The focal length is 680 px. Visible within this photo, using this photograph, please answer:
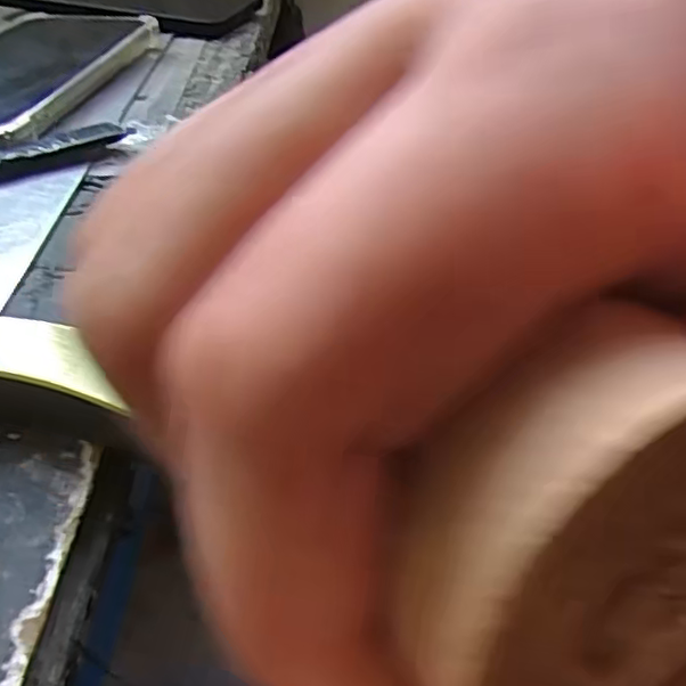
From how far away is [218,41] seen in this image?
0.418 m

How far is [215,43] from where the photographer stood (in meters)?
0.413

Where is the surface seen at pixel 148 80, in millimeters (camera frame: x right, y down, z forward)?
(-100, -135, 350)

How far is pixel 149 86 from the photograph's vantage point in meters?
0.345

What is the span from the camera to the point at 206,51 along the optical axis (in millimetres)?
402

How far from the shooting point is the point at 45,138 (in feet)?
0.915

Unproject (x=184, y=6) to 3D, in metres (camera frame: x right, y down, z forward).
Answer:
(-0.113, -0.241, 0.483)

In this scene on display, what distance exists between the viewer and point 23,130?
0.901 feet

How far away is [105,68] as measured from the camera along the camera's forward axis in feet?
1.104

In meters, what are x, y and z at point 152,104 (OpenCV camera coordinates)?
(-0.092, -0.115, 0.328)

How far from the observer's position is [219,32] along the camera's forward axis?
426 mm

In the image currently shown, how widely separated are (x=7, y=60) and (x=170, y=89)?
7.6 centimetres

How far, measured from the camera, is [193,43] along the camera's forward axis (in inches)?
16.36
